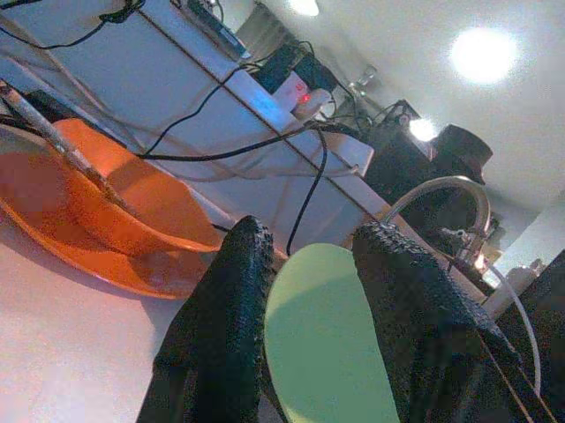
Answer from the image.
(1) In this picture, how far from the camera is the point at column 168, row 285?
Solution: About 33.9cm.
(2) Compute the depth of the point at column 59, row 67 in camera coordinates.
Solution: That's 46.9cm.
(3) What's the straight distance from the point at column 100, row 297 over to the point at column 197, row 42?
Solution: approx 37.7cm
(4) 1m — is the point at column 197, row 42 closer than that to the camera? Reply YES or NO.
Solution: YES
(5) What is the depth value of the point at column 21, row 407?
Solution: 16.8cm.
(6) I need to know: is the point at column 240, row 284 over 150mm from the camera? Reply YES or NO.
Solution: NO
